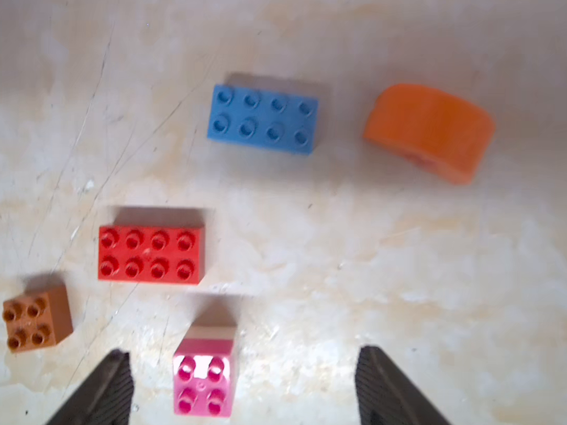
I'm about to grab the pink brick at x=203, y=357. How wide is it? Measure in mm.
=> 34 mm.
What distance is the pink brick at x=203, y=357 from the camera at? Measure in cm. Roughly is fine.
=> 19 cm.
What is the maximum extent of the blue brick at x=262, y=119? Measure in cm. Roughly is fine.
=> 6 cm.
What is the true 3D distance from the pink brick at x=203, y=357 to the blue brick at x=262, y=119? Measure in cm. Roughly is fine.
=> 13 cm.
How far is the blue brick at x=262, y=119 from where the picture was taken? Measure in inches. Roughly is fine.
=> 8 in.
